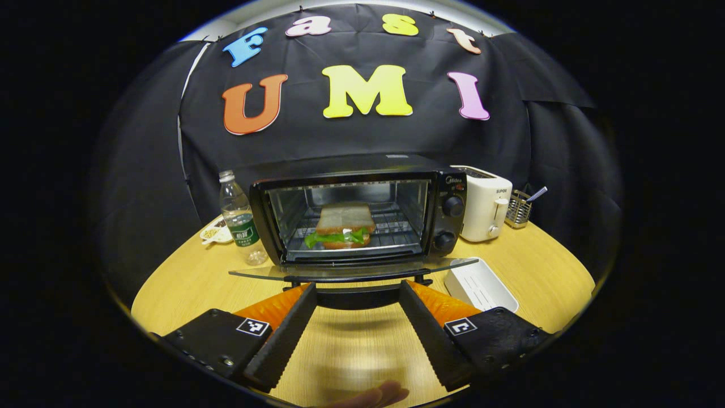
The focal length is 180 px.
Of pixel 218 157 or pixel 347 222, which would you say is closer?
pixel 347 222

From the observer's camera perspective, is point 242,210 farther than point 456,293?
Yes

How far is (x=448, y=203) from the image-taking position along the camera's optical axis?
24.0 centimetres

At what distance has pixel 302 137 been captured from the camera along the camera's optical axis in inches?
23.32

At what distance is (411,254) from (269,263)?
0.922 ft

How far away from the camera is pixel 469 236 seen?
1.104 feet

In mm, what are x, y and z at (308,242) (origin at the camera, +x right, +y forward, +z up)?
(-90, 302, -70)

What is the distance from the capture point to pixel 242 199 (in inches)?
11.29

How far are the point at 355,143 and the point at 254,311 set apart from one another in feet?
2.065

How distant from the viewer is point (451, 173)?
0.227m

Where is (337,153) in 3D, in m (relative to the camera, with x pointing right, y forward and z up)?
(-0.080, 0.620, 0.222)

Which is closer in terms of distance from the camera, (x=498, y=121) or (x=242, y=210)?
(x=242, y=210)

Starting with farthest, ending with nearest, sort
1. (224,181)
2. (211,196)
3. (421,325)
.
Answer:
(211,196), (224,181), (421,325)

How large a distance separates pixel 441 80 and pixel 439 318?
83.9 centimetres

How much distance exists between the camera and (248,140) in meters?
0.567

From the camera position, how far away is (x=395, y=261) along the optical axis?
0.280m

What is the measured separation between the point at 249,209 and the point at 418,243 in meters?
0.318

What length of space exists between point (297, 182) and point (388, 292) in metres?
0.183

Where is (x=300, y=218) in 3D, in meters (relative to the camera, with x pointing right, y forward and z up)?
(-0.134, 0.390, -0.027)

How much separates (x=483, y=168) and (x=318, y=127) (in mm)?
702

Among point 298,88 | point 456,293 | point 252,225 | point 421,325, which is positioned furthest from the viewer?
point 298,88

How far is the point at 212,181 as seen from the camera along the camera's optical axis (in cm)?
60.7

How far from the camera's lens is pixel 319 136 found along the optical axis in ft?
1.957
